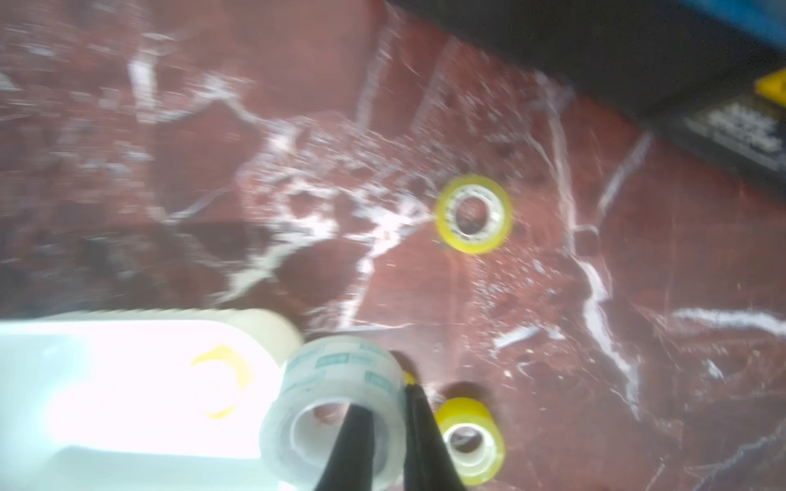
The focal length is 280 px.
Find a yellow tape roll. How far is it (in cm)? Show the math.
Pixel: (468, 186)
Edges: (440, 197), (509, 232)
Size in the image = √((509 − 440)² + (232 − 197)²) = 77 px
Real size ≈ 5.0 cm
Depth = focal length × real size ÷ size in the image = 280 × 5.0 ÷ 77 = 18.2 cm
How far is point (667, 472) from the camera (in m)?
0.197
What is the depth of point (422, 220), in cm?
20.3
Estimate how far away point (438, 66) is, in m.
0.196
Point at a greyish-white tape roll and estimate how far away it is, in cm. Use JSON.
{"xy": [339, 370], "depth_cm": 8.5}
